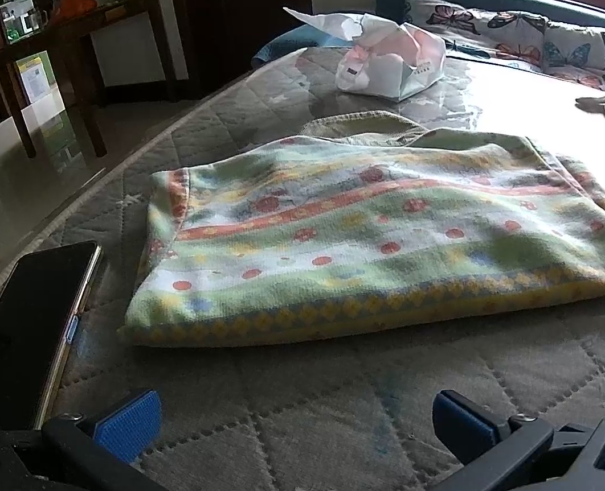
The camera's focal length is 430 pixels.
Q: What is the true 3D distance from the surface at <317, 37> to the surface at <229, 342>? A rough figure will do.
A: The straight-line distance between the surface at <317, 37> and the surface at <229, 342> is 131 cm.
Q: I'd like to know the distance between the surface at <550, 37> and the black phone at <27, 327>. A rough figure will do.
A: The vector from the surface at <550, 37> to the black phone at <27, 327> has a length of 181 cm.
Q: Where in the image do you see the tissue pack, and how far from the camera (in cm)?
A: <387, 53>, 41 cm
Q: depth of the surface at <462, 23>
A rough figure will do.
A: In camera coordinates, the surface at <462, 23> has a depth of 145 cm.
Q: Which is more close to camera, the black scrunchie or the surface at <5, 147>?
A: I can't see the black scrunchie here.
